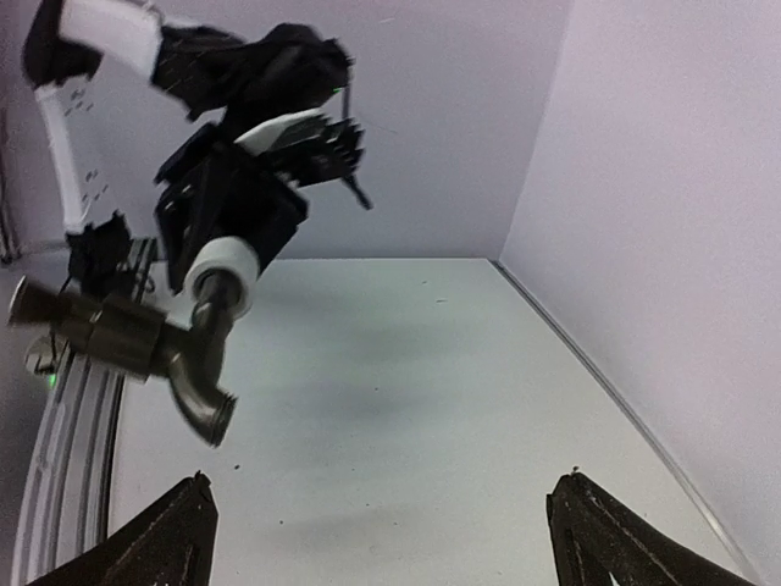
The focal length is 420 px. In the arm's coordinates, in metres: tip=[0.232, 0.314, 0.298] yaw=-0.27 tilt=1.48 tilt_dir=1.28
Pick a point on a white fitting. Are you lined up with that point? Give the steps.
White fitting: pixel (228, 253)
Going straight down, the gripper lands: below the picture
Error right in the picture ≈ -0.078 m
Error up in the picture ≈ 0.131 m
Picture right, in the arm's axes = (cos(yaw), sin(yaw)) = (cos(-0.27), sin(-0.27)) = (0.964, -0.267)
Picture up, in the arm's axes = (-sin(yaw), cos(yaw)) = (0.267, 0.964)
Move = error right × picture right + error up × picture up = -0.078 × (0.964, -0.267) + 0.131 × (0.267, 0.964) = (-0.040, 0.147) m
Target = tip + move = (0.232, 0.314) + (-0.040, 0.147) = (0.192, 0.461) m
Distance to move = √((-0.040)² + 0.147²) = 0.152 m
Lined up (within 0.02 m)? 0.152 ≥ 0.02, so no
